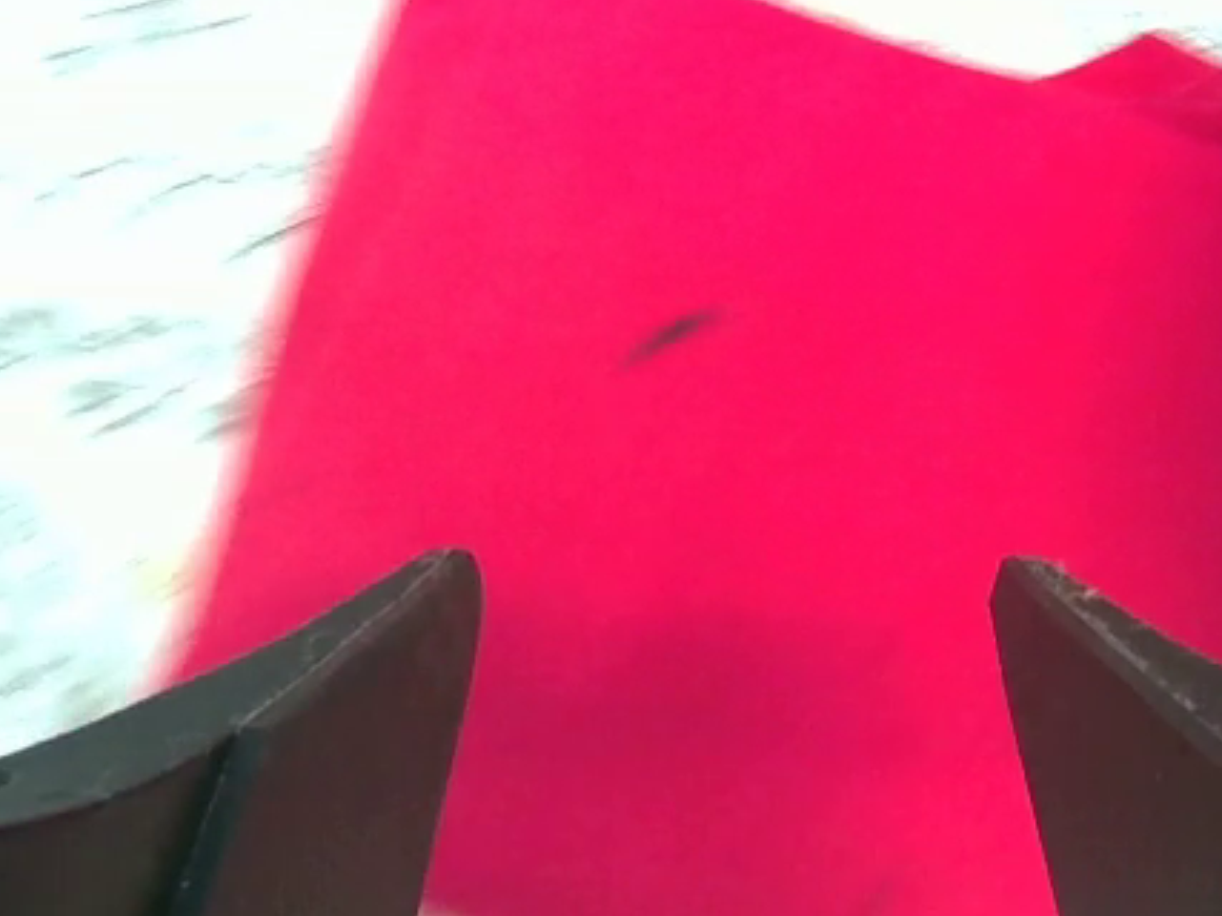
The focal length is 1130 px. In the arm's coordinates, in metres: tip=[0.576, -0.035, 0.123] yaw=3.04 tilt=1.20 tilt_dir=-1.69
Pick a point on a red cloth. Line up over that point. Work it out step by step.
Red cloth: pixel (725, 313)
Going straight down, the gripper lands at: (717, 667)
Offset right in the picture ≈ 0.000 m
Offset up in the picture ≈ 0.077 m
Picture right, in the arm's axes = (cos(yaw), sin(yaw)) = (cos(3.04), sin(3.04)) = (-0.995, 0.101)
Picture up, in the arm's axes = (-sin(yaw), cos(yaw)) = (-0.101, -0.995)
Move = offset right × picture right + offset up × picture up = 0.000 × (-0.995, 0.101) + 0.077 × (-0.101, -0.995) = (-0.008, -0.077) m
Target = tip + move = (0.576, -0.035) + (-0.008, -0.077) = (0.568, -0.112) m
Length of the move = √((-0.008)² + (-0.077)²) = 0.077 m
Lined up to begin with (within 0.02 m)? 0.077 ≥ 0.02, so no
